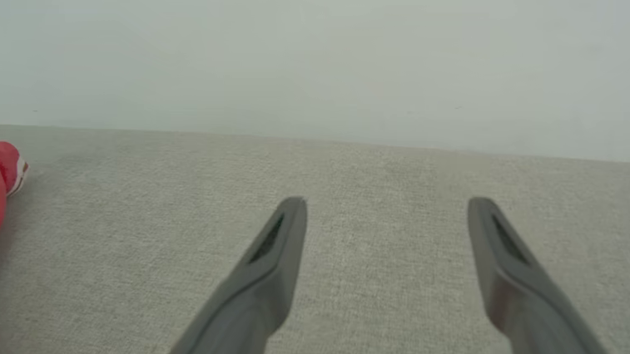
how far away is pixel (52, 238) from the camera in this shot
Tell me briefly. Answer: Somewhere near 12.0 inches.
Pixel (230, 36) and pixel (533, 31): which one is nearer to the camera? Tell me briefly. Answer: Pixel (533, 31).
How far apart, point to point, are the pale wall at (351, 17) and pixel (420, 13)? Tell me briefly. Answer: That's roughly 3.6 inches.
